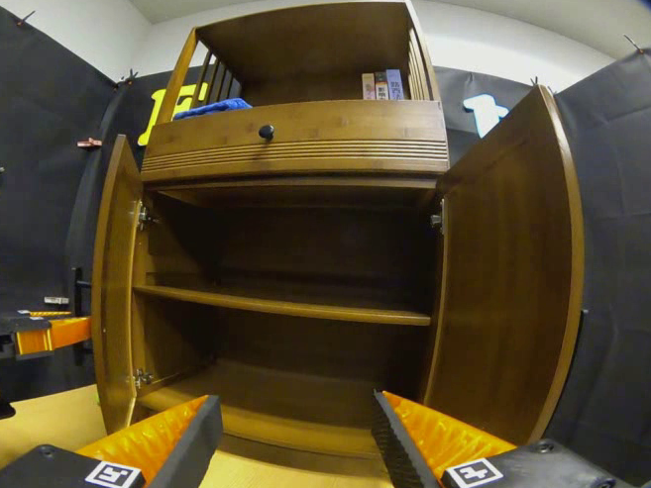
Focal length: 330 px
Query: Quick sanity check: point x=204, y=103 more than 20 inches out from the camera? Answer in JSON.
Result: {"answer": true}
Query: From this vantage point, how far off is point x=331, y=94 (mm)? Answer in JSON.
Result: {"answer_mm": 939}
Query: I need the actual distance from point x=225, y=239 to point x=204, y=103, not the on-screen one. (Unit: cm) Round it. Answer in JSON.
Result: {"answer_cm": 49}
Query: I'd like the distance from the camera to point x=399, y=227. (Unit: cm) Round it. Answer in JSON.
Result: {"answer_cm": 83}
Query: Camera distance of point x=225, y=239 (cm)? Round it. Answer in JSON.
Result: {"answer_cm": 89}
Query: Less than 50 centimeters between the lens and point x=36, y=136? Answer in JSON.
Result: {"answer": false}
